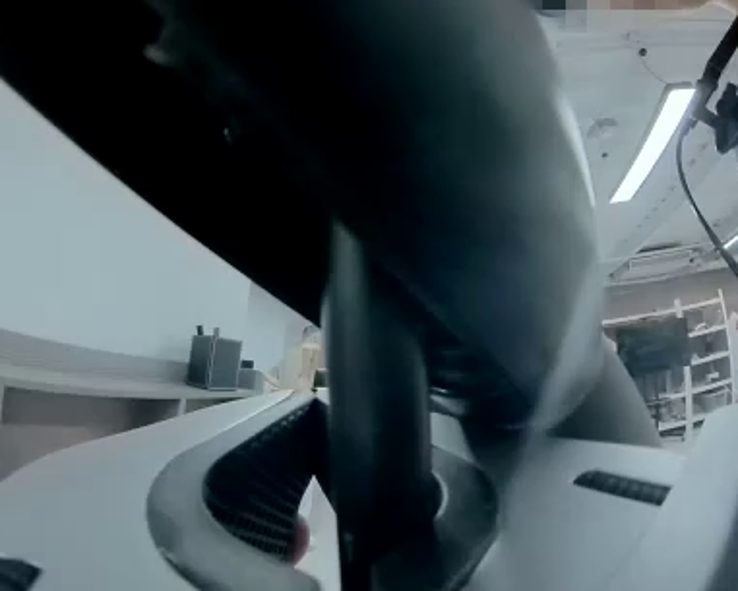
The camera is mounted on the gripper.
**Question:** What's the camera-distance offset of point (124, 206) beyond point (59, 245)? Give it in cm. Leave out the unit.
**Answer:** 13

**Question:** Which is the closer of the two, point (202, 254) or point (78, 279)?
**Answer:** point (78, 279)

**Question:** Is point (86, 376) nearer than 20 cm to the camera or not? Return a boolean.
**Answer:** false

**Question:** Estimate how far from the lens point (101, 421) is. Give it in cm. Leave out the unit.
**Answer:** 41

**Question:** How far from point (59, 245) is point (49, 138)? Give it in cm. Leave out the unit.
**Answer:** 21

